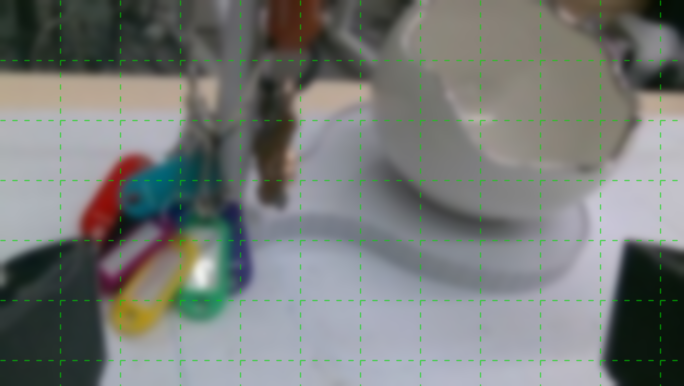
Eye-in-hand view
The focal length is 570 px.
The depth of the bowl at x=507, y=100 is 358 millimetres.
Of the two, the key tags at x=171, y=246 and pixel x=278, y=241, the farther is pixel x=278, y=241.
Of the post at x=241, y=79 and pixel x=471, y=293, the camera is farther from pixel x=471, y=293.
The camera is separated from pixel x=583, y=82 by 330 millimetres.
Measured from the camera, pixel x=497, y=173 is 266 millimetres away.
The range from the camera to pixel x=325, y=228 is 292 millimetres.
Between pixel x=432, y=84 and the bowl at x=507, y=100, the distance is 112 millimetres.
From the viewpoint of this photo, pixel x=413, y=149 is 282 millimetres away.
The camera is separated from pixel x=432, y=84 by 264 millimetres.
